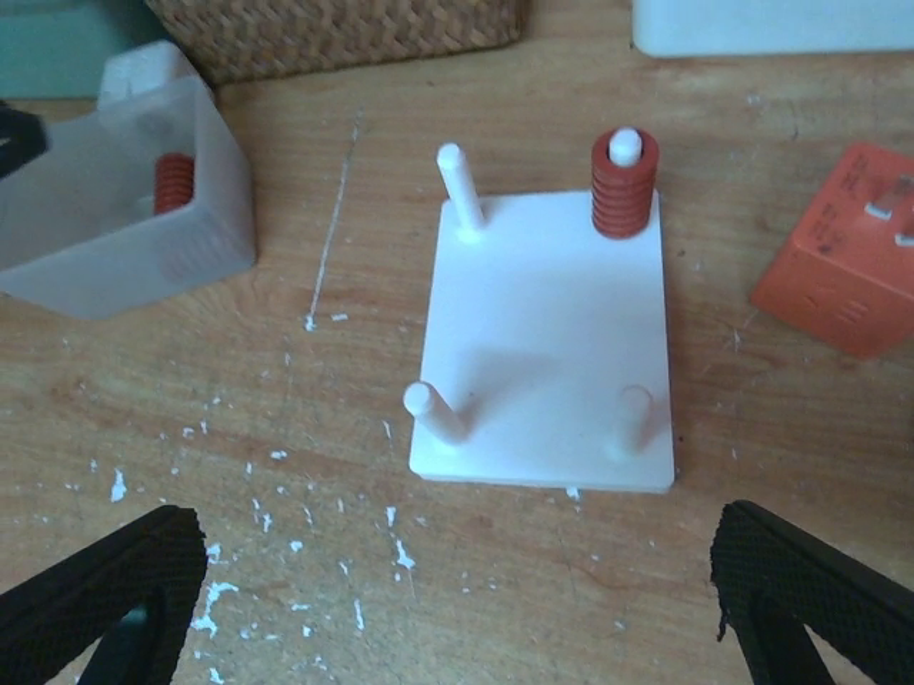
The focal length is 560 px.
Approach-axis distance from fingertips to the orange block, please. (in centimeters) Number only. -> 13.9
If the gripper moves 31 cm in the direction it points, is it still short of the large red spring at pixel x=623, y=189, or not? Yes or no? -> no
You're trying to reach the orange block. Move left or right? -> right
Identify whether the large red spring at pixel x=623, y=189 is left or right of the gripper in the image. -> right
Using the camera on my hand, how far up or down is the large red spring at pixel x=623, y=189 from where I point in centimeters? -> up by 2.0
